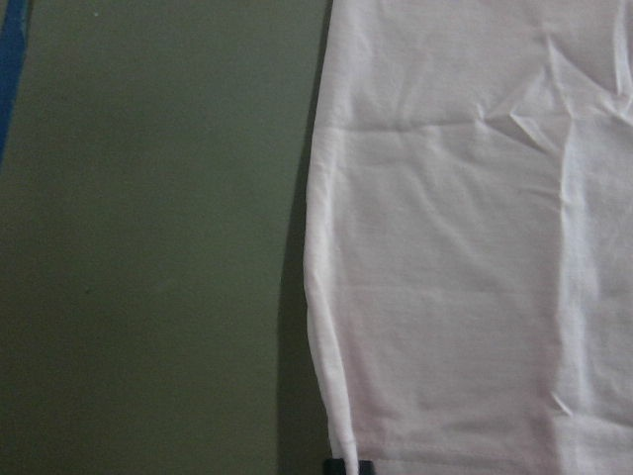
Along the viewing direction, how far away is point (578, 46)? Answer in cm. The depth is 20.1 cm.
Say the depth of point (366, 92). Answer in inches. Approximately 7.5 in.
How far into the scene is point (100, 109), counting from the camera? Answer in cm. About 17.8 cm.
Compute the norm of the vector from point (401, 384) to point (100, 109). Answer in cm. Roughly 15.7 cm.
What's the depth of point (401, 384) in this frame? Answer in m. Roughly 0.177 m.
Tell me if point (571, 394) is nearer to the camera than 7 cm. no
